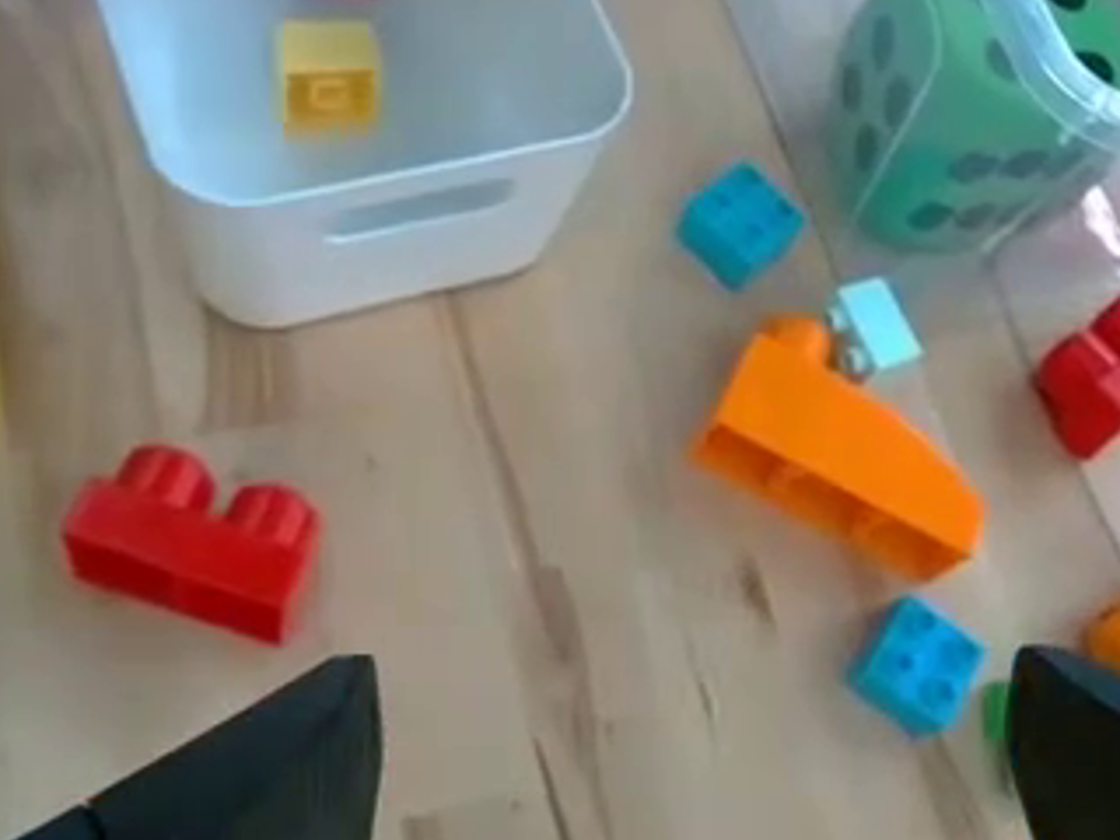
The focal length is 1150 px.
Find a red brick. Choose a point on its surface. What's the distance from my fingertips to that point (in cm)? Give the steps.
Where the fingertips would meet: pixel (723, 716), depth ≈ 10.9 cm
Red brick: pixel (194, 544), depth ≈ 30.7 cm
Forward = object depth − fingertip depth = 30.7 − 10.9 = 19.8 cm
Right of the fingertips ≈ -12.3 cm
Down from the fingertips ≈ -1.2 cm
Distance = √(forward² + right² + down²) = √(19.8² + (-12.3)² + (-1.2)²) = 23.3 cm
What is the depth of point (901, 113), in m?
0.37
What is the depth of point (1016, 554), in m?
0.41
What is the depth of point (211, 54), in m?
0.39
